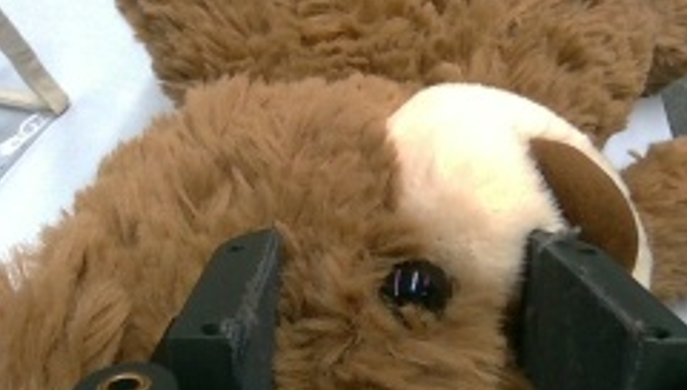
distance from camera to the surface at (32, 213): 25 centimetres
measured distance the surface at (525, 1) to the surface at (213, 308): 16 centimetres
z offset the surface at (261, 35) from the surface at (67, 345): 10 centimetres
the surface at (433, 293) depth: 10 centimetres
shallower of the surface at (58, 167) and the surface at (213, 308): the surface at (213, 308)
